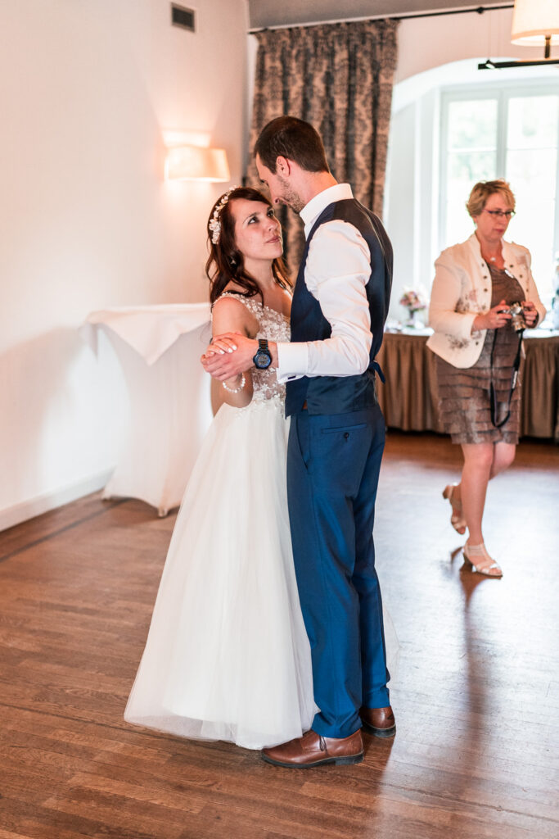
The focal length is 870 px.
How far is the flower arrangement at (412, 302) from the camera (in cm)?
666.8
